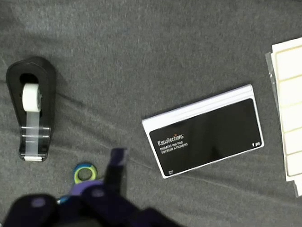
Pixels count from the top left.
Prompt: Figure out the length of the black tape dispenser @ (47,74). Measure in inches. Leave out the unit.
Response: 6.2

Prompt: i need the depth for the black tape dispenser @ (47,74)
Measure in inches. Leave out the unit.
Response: 19.2

